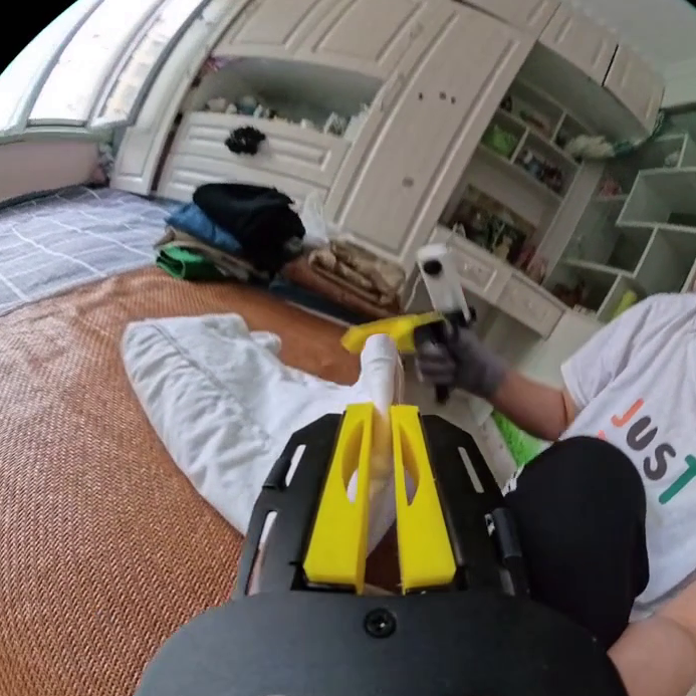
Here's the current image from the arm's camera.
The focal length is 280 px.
Which object lies further away from the lens, the point at 444,172 or the point at 172,617?

The point at 444,172

Please compare the point at 149,445 and the point at 294,328 and say which is nearer to the camera.

The point at 149,445

Which of the point at 303,281 and the point at 143,433 is at the greater distance from the camera?

The point at 303,281

So how far away from us is the point at 346,287 in this picture? (Unit: inches)

About 50.8 inches

I'd like to know the distance between the point at 143,433 and the point at 172,617. (Unit: inches)

About 12.9 inches

